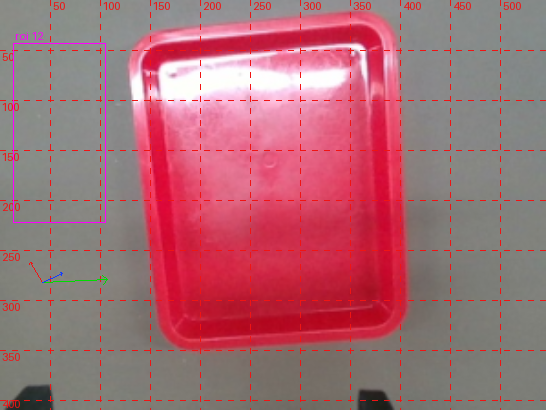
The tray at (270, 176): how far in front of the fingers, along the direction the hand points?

39.8 centimetres

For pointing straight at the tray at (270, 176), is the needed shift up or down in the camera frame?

Up

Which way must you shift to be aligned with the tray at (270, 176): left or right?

Right

